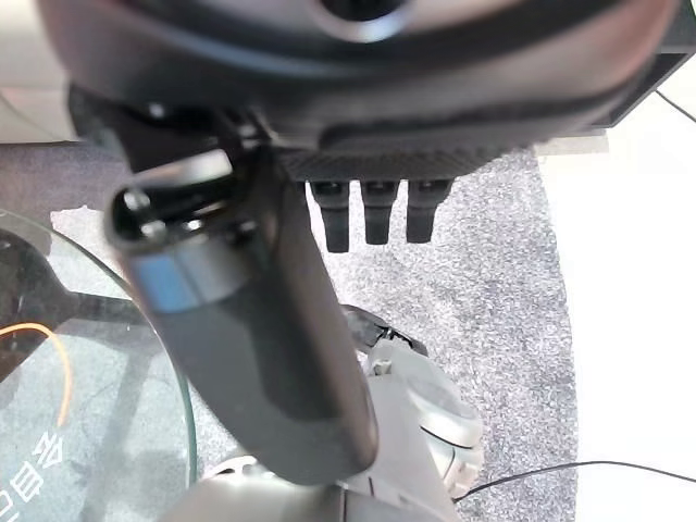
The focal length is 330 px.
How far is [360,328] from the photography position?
55.7cm

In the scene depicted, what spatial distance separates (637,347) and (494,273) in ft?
0.841

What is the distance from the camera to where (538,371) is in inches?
21.43

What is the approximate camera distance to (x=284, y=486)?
0.306 ft

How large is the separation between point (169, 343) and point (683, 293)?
786mm

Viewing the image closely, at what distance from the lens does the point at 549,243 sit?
22.90 inches

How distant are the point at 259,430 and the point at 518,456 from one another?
60.0 centimetres

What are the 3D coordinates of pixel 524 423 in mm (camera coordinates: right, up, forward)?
(293, -247, 529)

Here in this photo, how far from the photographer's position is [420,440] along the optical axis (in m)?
0.148

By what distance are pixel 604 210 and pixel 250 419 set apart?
73.0cm

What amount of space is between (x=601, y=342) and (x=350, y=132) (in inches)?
26.36

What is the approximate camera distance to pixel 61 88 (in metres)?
0.495

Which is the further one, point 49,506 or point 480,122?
point 49,506

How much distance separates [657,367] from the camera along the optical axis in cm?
52.8

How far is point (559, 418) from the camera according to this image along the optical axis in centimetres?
52.4

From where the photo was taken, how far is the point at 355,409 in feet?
0.258

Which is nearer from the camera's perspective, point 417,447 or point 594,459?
point 417,447

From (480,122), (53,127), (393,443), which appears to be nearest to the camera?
(480,122)

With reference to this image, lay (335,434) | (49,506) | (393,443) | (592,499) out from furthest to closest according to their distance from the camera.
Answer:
(592,499), (49,506), (393,443), (335,434)

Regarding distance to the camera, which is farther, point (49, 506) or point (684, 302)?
point (684, 302)

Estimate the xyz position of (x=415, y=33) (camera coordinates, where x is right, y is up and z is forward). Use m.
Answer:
(0.009, 0.030, 0.041)

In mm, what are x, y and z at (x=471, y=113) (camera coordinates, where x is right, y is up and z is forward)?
(19, 24, 49)

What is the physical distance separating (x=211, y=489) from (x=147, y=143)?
0.295ft
